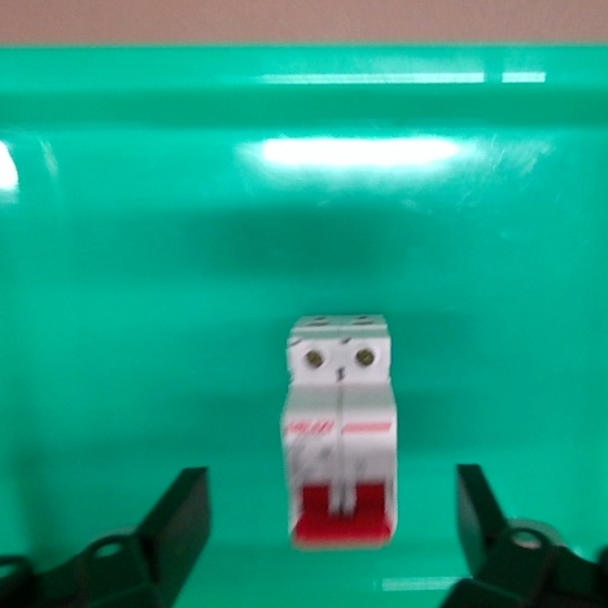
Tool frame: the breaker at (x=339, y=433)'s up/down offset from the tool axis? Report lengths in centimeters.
Up by 1.6 cm
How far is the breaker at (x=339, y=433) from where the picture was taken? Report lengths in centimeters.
About 16.2 cm
